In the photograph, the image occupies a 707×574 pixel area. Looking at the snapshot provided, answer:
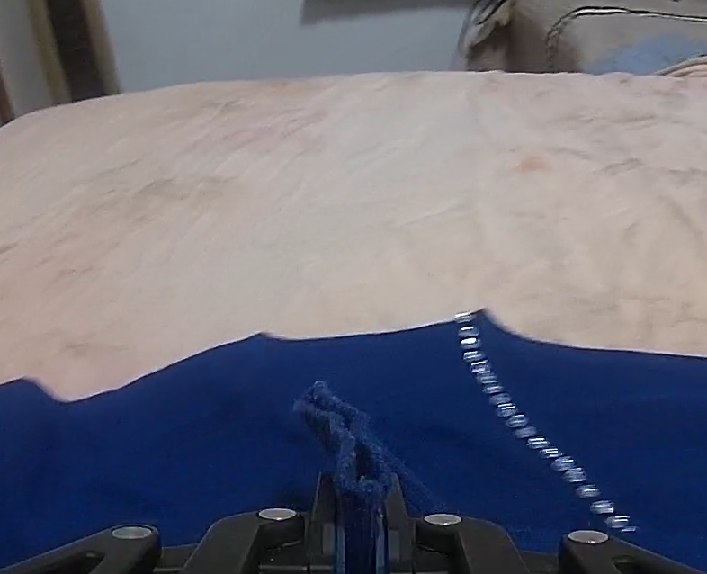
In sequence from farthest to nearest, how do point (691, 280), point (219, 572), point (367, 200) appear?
point (367, 200) → point (691, 280) → point (219, 572)

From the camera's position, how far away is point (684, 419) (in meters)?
0.218

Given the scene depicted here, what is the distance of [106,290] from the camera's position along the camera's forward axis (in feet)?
1.113

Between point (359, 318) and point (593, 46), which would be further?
point (593, 46)

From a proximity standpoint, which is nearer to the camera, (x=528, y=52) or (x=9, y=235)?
(x=9, y=235)

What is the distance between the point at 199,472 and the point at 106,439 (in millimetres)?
45

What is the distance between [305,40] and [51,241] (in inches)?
41.05

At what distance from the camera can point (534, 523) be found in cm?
19.3

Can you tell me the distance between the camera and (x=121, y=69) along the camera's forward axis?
1341 millimetres

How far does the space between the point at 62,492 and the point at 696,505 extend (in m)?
0.221

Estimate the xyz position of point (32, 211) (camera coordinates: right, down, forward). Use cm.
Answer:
(-23.0, -5.7, 44.2)

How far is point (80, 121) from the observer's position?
24.09 inches

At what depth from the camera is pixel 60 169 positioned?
0.505 metres

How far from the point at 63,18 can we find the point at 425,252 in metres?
1.009

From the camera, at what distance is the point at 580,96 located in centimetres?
51.0

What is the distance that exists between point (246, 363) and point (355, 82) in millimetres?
391

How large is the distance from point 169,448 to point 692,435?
19.0cm

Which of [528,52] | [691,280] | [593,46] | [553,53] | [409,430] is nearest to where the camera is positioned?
[409,430]

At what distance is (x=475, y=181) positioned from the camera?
39.5 centimetres

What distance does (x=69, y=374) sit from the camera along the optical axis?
284 mm

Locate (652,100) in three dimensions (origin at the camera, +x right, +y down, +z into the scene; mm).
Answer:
(243, -155, 494)

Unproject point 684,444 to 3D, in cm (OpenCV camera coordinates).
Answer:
(11.6, 5.4, 20.9)

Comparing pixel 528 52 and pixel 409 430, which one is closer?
pixel 409 430
